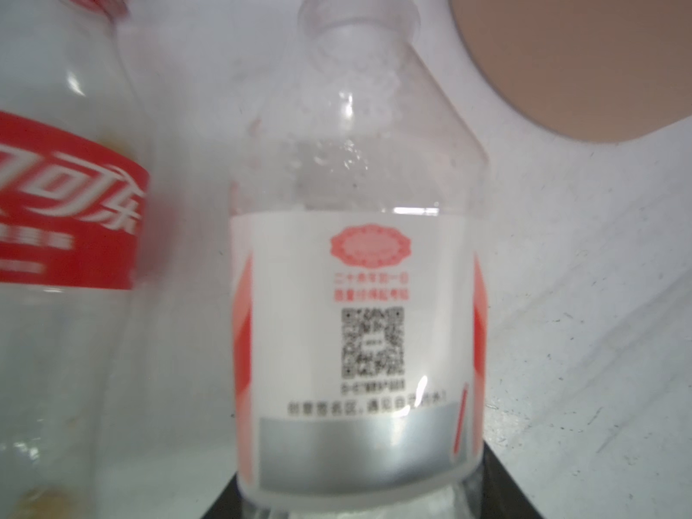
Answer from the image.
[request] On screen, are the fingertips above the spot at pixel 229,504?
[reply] Yes.
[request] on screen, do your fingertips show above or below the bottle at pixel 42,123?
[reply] Below.
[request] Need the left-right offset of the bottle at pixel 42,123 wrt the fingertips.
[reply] Left by 0.097 meters.
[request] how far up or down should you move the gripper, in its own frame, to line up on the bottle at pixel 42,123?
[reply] Up by 0.083 meters.
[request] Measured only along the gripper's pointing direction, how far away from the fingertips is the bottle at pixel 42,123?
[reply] 0.033 meters.
